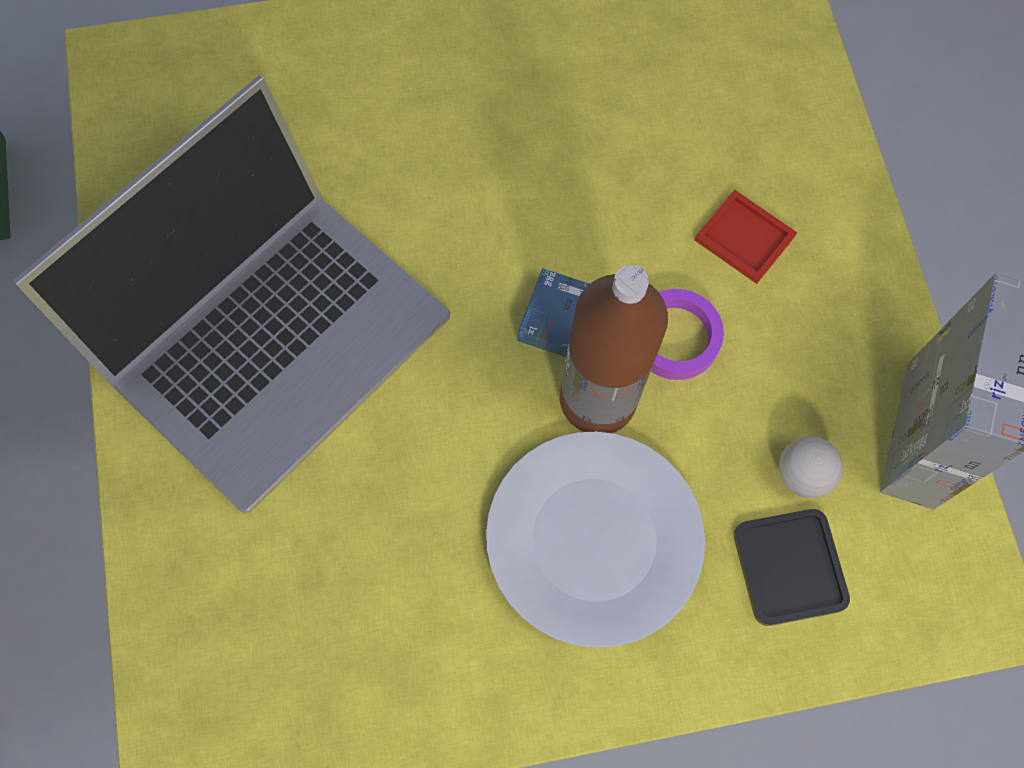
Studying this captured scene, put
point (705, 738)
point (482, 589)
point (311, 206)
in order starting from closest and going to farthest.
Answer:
point (482, 589)
point (311, 206)
point (705, 738)

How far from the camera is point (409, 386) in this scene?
1290 millimetres

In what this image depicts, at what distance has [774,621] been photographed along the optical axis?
1.199m

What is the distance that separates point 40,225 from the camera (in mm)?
2366

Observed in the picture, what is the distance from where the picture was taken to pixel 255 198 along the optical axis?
1274mm

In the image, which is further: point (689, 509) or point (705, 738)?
point (705, 738)

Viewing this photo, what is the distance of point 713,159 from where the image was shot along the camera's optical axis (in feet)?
4.593

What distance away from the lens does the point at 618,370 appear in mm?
1084

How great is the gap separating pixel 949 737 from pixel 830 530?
1.050 meters

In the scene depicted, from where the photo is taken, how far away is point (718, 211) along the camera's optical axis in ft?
4.471

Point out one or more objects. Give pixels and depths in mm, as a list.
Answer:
- tray (745, 236): 1361 mm

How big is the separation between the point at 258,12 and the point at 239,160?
0.333m

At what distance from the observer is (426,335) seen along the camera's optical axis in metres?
1.299

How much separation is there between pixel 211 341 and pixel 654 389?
0.503 m

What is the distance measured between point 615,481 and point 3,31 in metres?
1.984

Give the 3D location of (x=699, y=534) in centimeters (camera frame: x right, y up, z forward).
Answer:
(20.0, -16.1, 122.0)

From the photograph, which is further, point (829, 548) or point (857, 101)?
point (857, 101)

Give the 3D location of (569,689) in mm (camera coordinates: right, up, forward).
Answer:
(59, -315, 1181)
